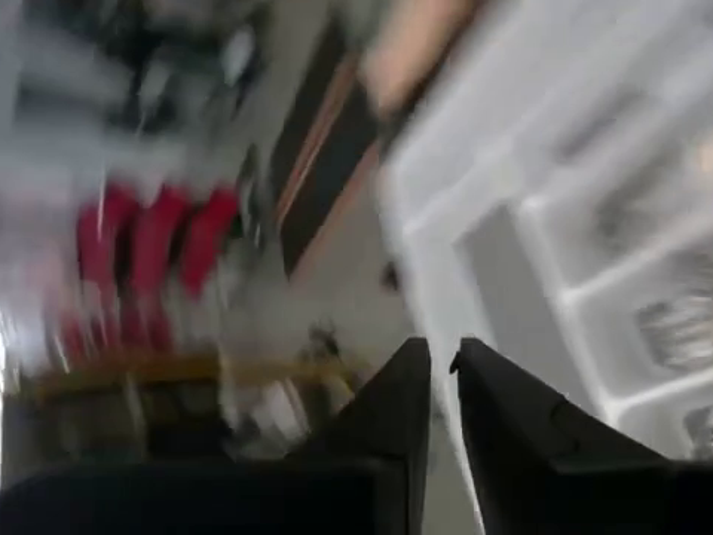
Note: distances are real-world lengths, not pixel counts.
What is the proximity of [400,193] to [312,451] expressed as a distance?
13.85 inches

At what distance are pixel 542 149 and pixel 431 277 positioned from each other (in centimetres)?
14.3

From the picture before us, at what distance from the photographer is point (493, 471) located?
8.0cm

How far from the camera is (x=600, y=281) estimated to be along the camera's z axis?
0.756 feet

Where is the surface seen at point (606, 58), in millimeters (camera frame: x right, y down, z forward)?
(132, -111, 241)

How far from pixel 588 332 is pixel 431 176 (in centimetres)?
17.4

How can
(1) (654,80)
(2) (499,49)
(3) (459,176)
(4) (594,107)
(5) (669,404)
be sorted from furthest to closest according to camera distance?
(3) (459,176), (2) (499,49), (4) (594,107), (1) (654,80), (5) (669,404)

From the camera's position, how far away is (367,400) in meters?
0.070

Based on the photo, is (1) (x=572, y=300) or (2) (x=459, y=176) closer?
(1) (x=572, y=300)

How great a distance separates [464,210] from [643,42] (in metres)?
0.169

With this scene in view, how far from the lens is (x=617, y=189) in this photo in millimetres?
247

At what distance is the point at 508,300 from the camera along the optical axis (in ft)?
1.135

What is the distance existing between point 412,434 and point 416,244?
1.093ft

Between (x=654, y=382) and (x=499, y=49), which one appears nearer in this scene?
(x=654, y=382)

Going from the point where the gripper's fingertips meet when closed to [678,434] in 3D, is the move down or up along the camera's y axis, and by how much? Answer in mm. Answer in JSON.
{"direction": "down", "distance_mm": 55}

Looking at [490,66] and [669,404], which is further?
[490,66]

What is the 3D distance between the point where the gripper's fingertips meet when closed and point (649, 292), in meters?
0.163

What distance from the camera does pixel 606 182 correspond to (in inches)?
9.73

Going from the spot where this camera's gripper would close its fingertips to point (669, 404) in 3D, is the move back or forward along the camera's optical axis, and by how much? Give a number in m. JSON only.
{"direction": "forward", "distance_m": 0.092}

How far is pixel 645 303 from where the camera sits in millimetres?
219

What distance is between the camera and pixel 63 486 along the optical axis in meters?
0.038

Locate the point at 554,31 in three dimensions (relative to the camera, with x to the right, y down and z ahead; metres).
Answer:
(0.112, -0.133, 0.260)

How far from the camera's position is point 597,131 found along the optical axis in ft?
0.796

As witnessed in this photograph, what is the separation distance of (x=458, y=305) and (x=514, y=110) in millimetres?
154

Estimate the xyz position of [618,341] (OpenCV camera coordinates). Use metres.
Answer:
(0.132, 0.037, 0.228)

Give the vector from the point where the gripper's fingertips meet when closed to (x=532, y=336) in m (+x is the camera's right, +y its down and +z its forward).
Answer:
(0.102, 0.028, 0.218)

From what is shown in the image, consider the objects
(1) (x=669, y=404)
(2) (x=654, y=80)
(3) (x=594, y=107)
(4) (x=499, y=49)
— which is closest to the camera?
(1) (x=669, y=404)
